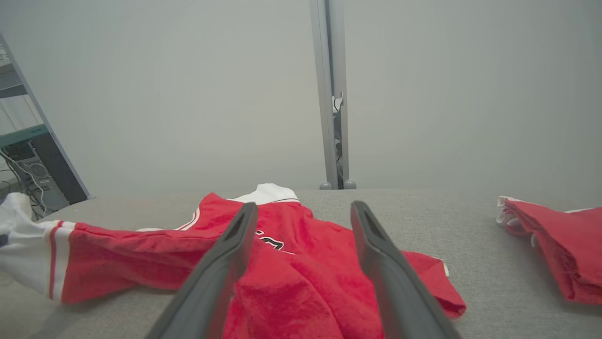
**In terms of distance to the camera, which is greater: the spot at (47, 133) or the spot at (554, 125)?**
The spot at (47, 133), it's more distant.

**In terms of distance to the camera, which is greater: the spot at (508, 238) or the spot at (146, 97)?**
The spot at (146, 97), it's more distant.

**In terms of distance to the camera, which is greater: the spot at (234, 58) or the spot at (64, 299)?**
The spot at (234, 58), it's more distant.

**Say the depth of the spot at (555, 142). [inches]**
It's 21.6 inches away.

